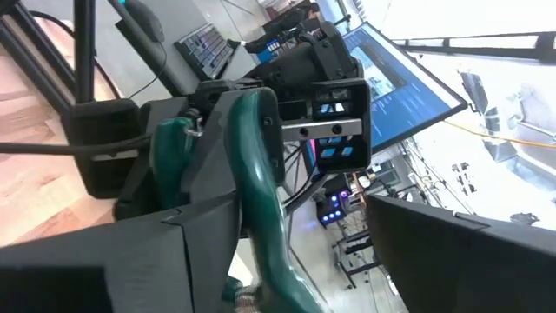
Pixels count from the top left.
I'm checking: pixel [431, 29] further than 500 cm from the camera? No
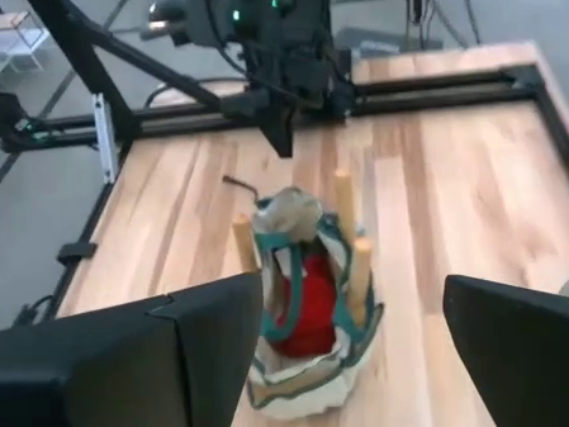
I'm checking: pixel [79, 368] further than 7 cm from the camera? No
